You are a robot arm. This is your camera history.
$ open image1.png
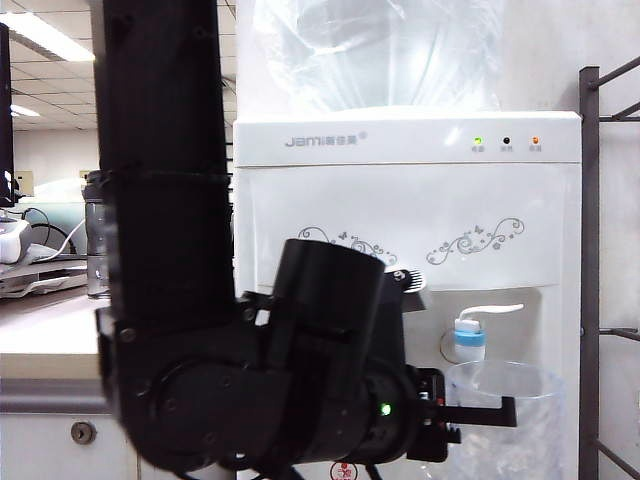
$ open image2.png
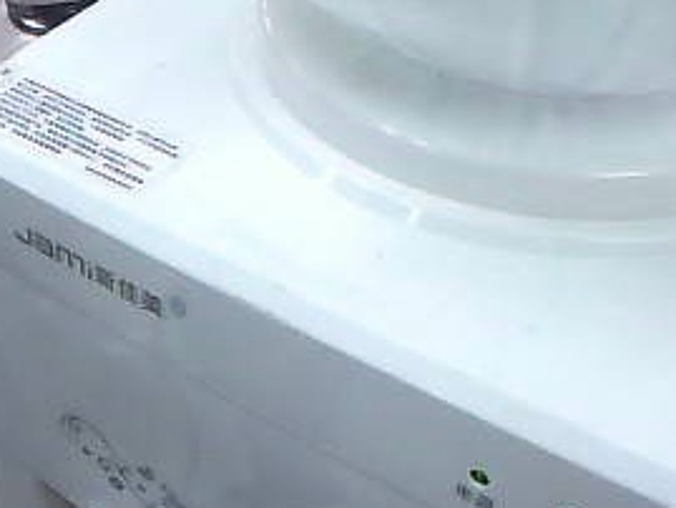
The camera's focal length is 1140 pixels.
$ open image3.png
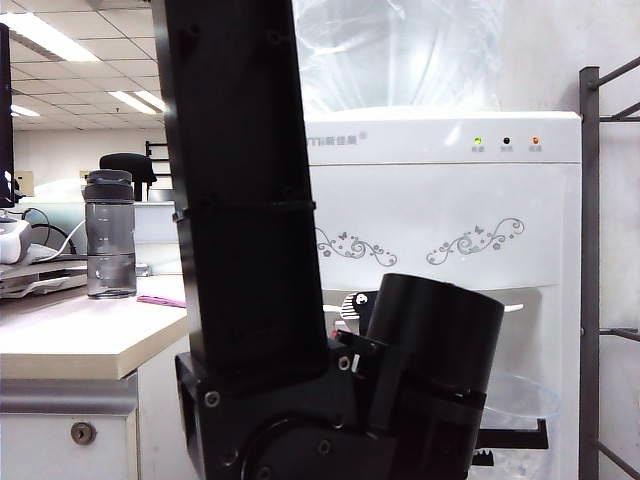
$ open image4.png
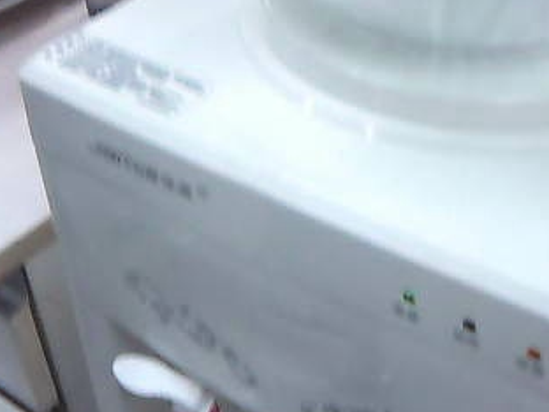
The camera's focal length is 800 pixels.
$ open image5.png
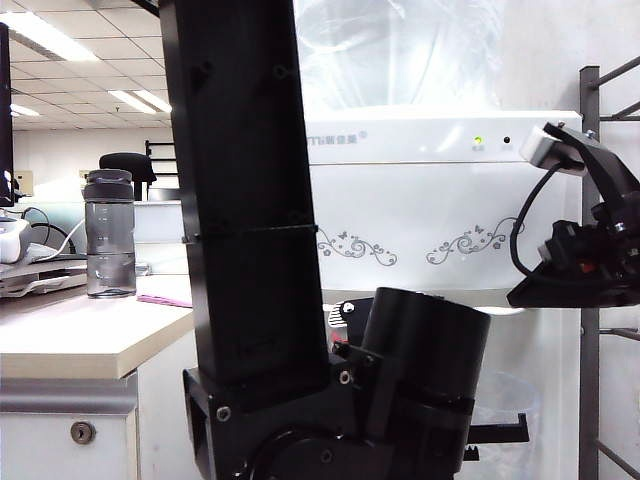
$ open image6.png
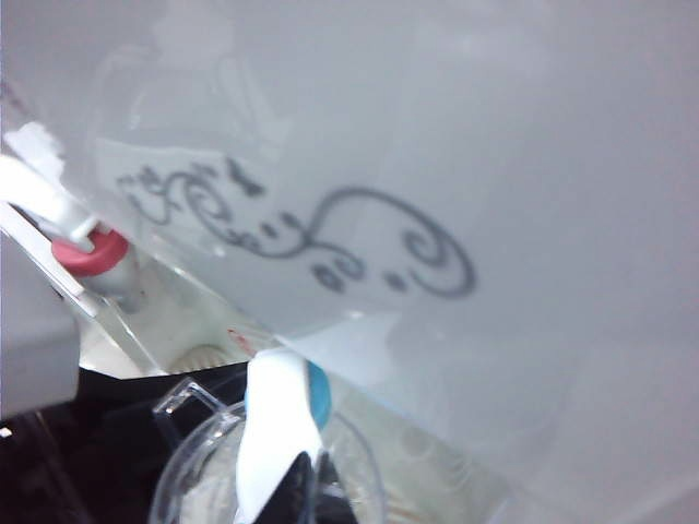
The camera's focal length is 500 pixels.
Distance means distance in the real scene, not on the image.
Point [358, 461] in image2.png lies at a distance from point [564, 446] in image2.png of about 64 millimetres.
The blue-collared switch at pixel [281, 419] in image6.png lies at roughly 116 millimetres from the camera.
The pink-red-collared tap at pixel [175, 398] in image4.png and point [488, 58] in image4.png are 242 millimetres apart.
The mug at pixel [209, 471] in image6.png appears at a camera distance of 200 millimetres.
